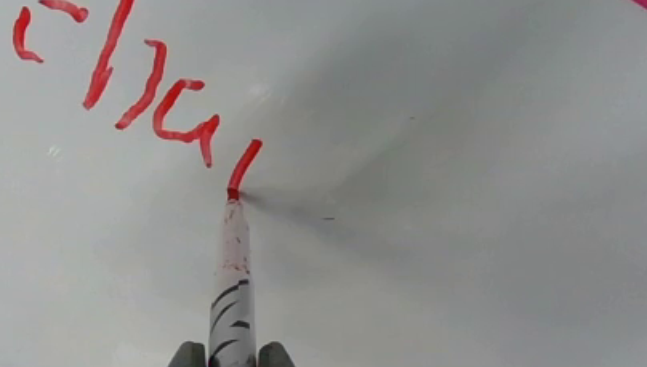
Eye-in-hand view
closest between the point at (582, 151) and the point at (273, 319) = The point at (582, 151)
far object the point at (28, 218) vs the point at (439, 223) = The point at (28, 218)
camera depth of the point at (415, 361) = 21.4cm
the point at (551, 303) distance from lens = 18.9cm
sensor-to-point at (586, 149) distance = 16.2cm
